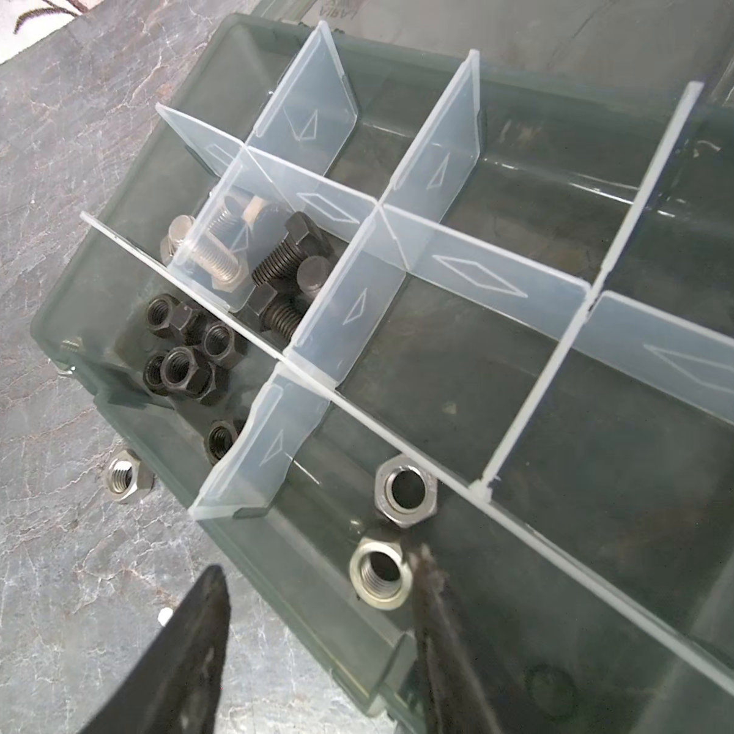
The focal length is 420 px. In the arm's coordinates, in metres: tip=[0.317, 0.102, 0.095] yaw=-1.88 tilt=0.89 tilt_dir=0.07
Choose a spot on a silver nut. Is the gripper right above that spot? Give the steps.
Silver nut: at (379, 572)
Where the gripper would land: (376, 563)
Error right in the picture ≈ 0.000 m
Error up in the picture ≈ -0.003 m
Picture right, in the arm's axes = (cos(yaw), sin(yaw)) = (cos(-1.88), sin(-1.88)) = (-0.304, -0.953)
Picture up, in the arm's axes = (-sin(yaw), cos(yaw)) = (0.953, -0.304)
Move = error right × picture right + error up × picture up = 0.000 × (-0.304, -0.953) + (-0.003) × (0.953, -0.304) = (-0.003, 0.001) m
New position = tip + move = (0.317, 0.102) + (-0.003, 0.001) = (0.314, 0.103) m
Length of the move = √((-0.003)² + 0.001²) = 0.003 m
Lined up (within 0.02 m)? 0.003 < 0.02, so yes
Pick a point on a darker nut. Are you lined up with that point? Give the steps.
Darker nut: at (405, 493)
Where the gripper would land: (376, 563)
Error right in the picture ≈ 0.005 m
Error up in the picture ≈ 0.021 m
Picture right, in the arm's axes = (cos(yaw), sin(yaw)) = (cos(-1.88), sin(-1.88)) = (-0.304, -0.953)
Picture up, in the arm's axes = (-sin(yaw), cos(yaw)) = (0.953, -0.304)
Move = error right × picture right + error up × picture up = 0.005 × (-0.304, -0.953) + 0.021 × (0.953, -0.304) = (0.018, -0.011) m
New position = tip + move = (0.317, 0.102) + (0.018, -0.011) = (0.335, 0.091) m
Length of the move = √(0.018² + (-0.011)²) = 0.021 m
Lined up (within 0.02 m)? 0.021 ≥ 0.02, so no
